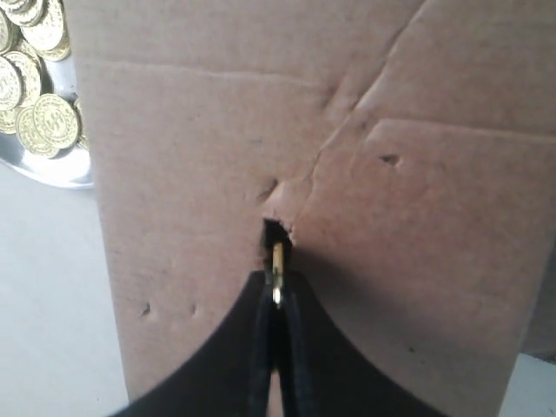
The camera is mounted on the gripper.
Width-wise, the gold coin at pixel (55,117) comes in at 3.5 cm.
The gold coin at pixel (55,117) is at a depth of 27.4 cm.
